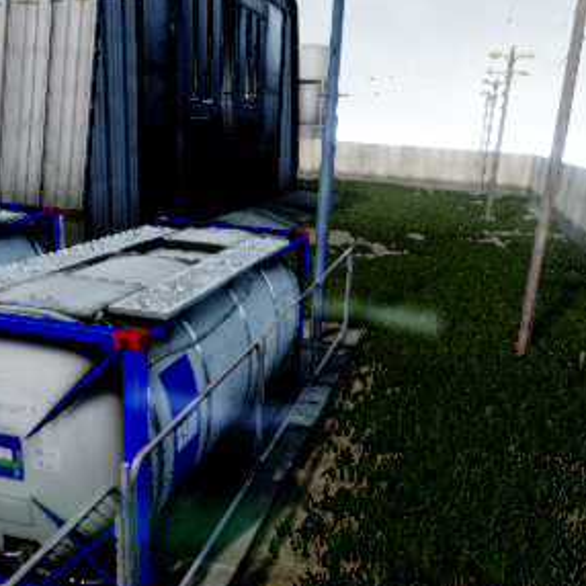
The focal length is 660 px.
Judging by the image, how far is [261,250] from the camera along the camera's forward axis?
33.8ft

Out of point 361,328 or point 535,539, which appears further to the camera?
point 361,328

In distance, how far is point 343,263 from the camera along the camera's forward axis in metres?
23.6

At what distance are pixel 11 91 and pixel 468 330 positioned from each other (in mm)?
15334

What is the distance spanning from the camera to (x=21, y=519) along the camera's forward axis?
6.59 meters

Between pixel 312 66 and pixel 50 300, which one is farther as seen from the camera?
pixel 312 66

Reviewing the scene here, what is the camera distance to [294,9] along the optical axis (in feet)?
137

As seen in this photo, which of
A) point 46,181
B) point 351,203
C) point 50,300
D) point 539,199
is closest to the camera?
point 50,300

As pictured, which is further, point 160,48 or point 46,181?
point 160,48

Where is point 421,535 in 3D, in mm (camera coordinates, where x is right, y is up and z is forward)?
(1618, -3062, 7926)

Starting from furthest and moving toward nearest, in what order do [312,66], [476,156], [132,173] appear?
[312,66], [476,156], [132,173]

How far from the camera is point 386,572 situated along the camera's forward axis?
25.0 feet

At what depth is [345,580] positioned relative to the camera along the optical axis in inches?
278

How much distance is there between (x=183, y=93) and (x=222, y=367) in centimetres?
2095

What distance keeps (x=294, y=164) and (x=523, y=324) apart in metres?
32.5

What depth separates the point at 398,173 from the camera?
63.8 metres

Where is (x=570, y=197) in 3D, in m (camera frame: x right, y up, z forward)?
(15.72, 5.20, 37.31)

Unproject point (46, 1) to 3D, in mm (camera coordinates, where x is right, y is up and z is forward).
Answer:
(-7253, 8505, 20471)

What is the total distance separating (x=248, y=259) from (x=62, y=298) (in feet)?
10.6

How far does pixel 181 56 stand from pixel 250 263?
19458 mm

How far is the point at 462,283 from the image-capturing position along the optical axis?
72.4ft

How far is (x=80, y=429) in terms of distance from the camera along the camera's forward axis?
6.24 meters

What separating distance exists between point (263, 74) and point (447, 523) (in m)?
32.3
